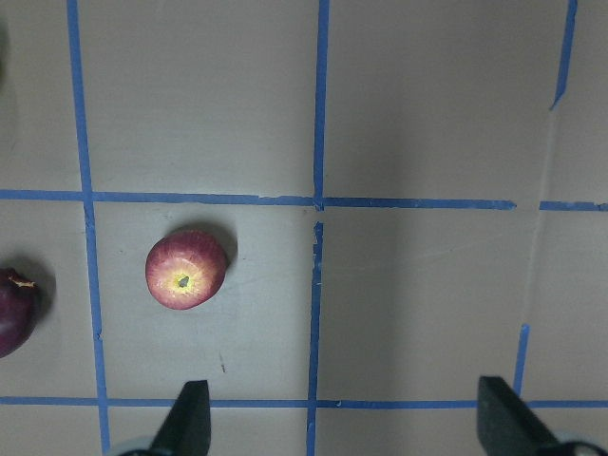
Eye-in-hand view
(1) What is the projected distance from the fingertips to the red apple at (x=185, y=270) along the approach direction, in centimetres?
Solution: I'd say 24.8cm.
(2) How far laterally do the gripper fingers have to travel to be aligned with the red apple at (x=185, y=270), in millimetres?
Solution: Probably 126mm to the left.
